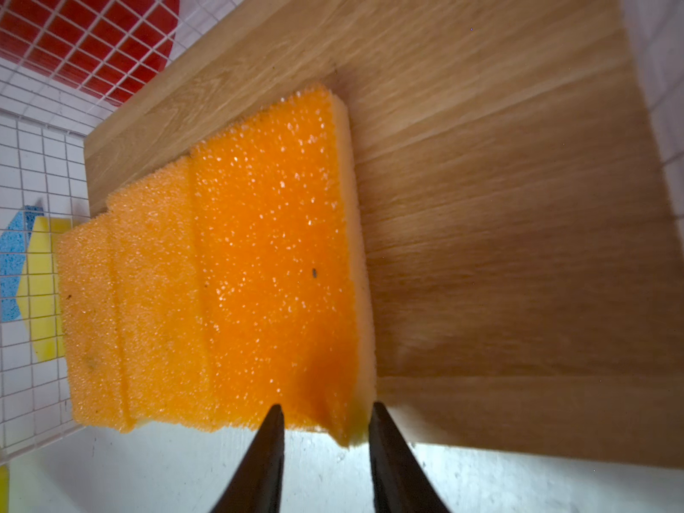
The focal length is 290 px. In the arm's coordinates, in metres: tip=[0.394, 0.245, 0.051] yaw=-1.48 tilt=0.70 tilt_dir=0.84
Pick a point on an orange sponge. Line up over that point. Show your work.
Orange sponge: pixel (275, 266)
Spot straight below the gripper: (321, 417)
Gap right in the picture ≈ -0.020 m
Gap up in the picture ≈ 0.047 m
Picture right, in the arm's axes = (cos(yaw), sin(yaw)) = (cos(-1.48), sin(-1.48)) = (0.091, -0.996)
Picture up, in the arm's axes = (-sin(yaw), cos(yaw)) = (0.996, 0.091)
Move = gap right * picture right + gap up * picture up = -0.020 * (0.091, -0.996) + 0.047 * (0.996, 0.091) = (0.045, 0.024) m
New position = tip + move = (0.394, 0.245) + (0.045, 0.024) = (0.439, 0.269) m
Length of the move = sqrt(0.045^2 + 0.024^2) = 0.051 m
Lined up to begin with (within 0.02 m)? 0.051 >= 0.02, so no
